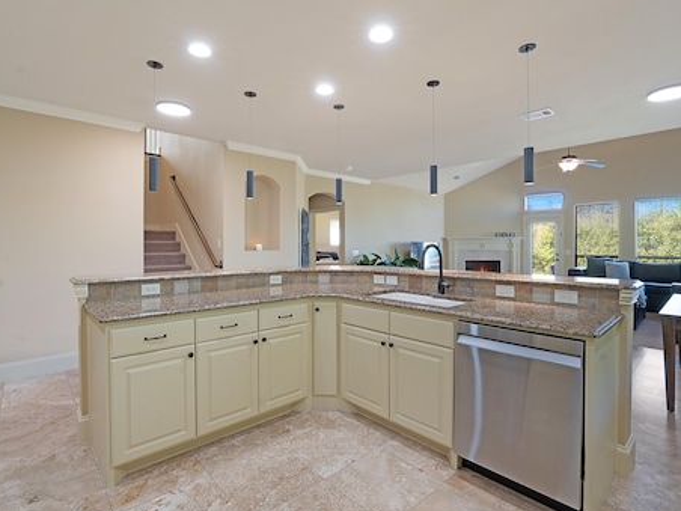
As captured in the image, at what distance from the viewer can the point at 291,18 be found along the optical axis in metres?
2.19

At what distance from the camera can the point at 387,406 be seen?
2364 millimetres

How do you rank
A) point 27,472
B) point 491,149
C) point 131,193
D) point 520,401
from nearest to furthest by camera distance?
1. point 520,401
2. point 27,472
3. point 131,193
4. point 491,149

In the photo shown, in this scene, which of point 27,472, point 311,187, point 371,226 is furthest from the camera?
point 371,226

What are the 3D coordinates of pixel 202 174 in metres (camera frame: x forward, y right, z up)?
(5.63, -2.10, 1.24)

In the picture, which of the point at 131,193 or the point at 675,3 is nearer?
the point at 675,3

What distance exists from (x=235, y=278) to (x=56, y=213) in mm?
2174

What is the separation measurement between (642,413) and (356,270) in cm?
243

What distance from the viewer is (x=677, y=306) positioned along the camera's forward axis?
3250 mm

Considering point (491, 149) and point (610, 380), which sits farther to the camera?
point (491, 149)

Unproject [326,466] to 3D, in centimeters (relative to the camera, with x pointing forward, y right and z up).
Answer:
(208, -8, -120)

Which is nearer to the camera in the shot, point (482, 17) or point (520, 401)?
point (520, 401)

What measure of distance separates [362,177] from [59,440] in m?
6.27

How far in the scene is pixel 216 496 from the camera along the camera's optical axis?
1.84m

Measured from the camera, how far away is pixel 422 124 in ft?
13.6

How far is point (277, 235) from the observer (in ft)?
18.1

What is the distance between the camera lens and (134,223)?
13.4 feet

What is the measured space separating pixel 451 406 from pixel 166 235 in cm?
587

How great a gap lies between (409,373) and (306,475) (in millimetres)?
813

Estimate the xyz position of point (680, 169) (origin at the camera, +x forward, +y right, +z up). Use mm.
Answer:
(7379, 6963, 1761)

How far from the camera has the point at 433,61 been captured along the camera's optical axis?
267 cm

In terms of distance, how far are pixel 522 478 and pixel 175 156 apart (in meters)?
6.84

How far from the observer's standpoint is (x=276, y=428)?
251cm
